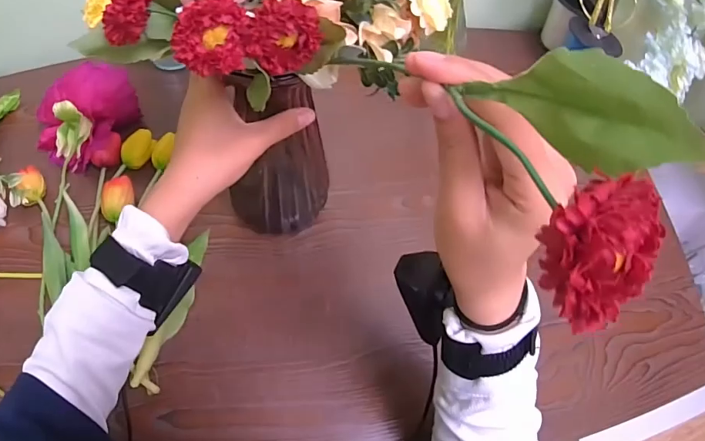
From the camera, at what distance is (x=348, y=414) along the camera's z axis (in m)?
0.40

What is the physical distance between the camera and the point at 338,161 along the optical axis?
0.57 m

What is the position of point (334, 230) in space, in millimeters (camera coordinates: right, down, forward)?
(-19, 11, 500)

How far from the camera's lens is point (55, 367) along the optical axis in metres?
0.24

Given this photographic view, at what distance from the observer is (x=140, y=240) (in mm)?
288

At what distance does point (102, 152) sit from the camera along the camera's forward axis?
1.577ft

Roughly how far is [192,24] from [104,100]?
13.13 inches

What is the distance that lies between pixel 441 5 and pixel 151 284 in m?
0.26

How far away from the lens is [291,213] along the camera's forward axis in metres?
0.45

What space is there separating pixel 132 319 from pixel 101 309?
0.075 feet

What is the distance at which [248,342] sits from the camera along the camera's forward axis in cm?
42.5

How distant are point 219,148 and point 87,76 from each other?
29.3 cm

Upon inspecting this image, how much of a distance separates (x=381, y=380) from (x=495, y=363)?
0.590 ft

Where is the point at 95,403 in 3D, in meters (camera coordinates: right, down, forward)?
(-0.161, 0.122, 0.259)

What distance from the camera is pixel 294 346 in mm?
431

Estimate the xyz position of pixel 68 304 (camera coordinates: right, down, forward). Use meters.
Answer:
(-0.182, 0.056, 0.265)

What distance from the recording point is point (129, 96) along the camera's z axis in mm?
504
